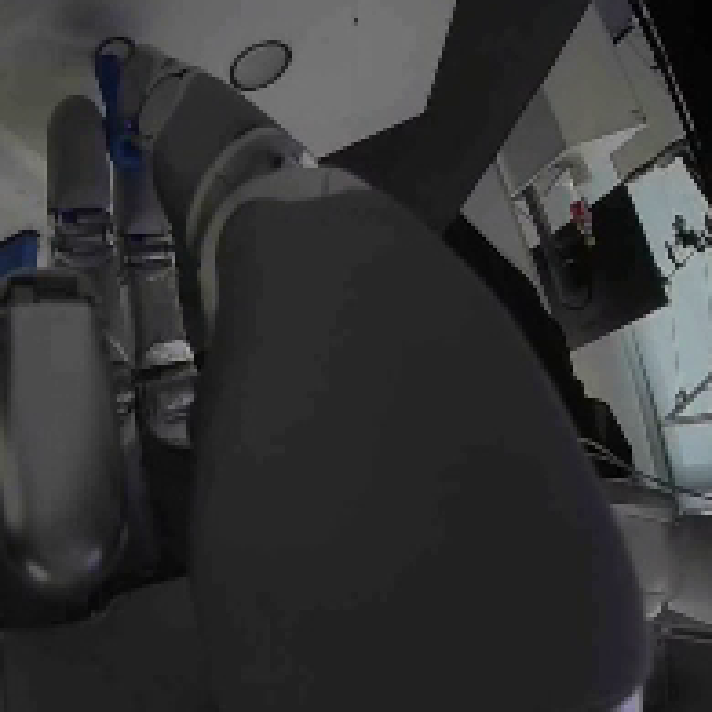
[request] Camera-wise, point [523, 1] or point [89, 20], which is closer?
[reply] point [89, 20]
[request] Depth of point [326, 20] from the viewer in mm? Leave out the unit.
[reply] 141
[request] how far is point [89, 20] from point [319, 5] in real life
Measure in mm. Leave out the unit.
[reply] 69
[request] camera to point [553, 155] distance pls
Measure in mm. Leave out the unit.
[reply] 1469
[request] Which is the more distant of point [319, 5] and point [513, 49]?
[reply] point [513, 49]
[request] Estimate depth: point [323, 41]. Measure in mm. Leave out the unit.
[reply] 151
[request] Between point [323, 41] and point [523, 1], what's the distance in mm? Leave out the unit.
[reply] 108
